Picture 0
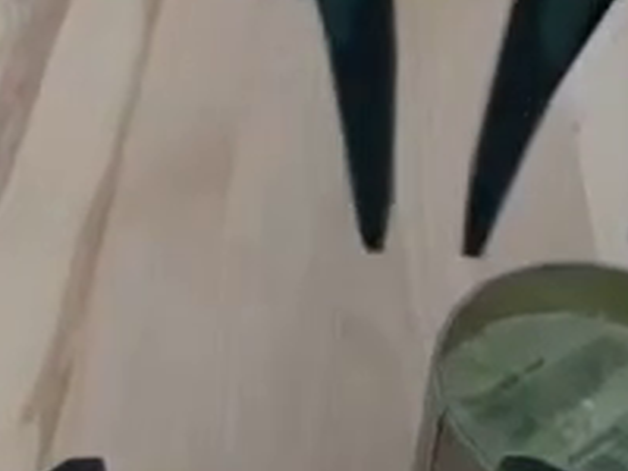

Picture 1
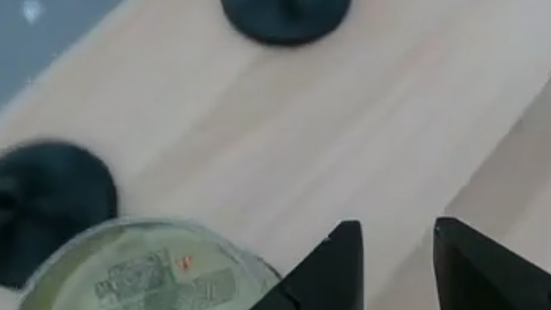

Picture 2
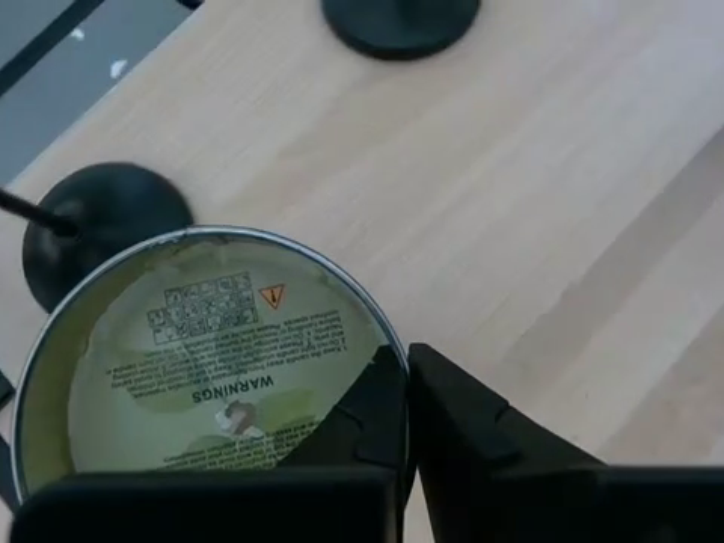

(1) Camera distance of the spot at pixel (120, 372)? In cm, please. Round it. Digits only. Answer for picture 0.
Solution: 35
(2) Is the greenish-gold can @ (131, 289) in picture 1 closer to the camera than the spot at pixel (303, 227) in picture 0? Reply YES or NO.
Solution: YES
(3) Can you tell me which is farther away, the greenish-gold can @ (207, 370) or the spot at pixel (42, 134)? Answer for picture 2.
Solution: spot at pixel (42, 134)
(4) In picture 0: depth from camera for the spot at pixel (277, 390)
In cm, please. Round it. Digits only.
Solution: 35
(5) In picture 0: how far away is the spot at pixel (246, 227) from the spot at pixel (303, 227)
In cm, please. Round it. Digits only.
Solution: 2
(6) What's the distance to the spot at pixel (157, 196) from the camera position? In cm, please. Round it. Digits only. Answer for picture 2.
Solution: 19
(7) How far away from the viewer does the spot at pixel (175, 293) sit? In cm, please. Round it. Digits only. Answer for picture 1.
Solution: 15
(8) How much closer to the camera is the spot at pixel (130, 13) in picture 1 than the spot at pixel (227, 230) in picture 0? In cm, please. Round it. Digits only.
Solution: 12
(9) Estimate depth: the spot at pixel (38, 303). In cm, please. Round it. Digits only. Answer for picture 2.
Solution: 19
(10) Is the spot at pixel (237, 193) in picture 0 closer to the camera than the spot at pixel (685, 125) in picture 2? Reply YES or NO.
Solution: NO
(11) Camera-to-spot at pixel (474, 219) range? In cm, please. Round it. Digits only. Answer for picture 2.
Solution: 19
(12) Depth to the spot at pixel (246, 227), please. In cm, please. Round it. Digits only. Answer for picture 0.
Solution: 40
